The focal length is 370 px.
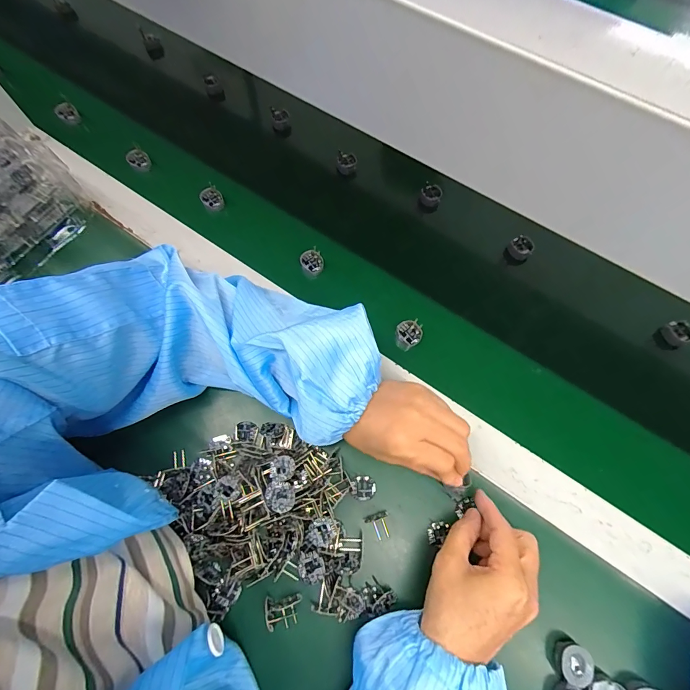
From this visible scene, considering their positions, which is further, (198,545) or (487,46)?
(198,545)

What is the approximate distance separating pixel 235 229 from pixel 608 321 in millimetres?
648

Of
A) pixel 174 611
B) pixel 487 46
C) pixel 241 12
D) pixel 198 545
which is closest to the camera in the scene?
pixel 487 46

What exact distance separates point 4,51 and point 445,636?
92.0 cm

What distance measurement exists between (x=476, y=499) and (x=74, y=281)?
382mm

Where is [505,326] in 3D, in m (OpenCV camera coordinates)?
(0.333, -0.039, 0.765)

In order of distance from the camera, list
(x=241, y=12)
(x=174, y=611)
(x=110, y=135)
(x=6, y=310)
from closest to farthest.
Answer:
(x=241, y=12) → (x=6, y=310) → (x=174, y=611) → (x=110, y=135)

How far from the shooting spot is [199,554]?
326 millimetres

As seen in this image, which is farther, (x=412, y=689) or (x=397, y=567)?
(x=397, y=567)

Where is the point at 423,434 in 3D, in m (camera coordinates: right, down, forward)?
(0.065, 0.073, 0.302)

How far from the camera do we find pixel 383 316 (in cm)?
45.4

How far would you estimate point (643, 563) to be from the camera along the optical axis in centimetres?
33.6

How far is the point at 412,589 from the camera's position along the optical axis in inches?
13.03

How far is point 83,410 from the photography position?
0.290 m

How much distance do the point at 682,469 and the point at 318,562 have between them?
15.72 inches

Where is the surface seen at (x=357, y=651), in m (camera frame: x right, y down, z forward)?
(0.010, 0.236, 0.283)

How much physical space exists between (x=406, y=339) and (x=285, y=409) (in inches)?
6.20

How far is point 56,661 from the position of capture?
0.660 feet

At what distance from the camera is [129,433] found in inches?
14.57

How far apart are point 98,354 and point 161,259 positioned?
0.400 feet

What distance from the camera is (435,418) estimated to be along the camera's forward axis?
0.310m

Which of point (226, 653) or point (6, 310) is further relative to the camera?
point (226, 653)

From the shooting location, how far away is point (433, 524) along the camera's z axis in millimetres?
348
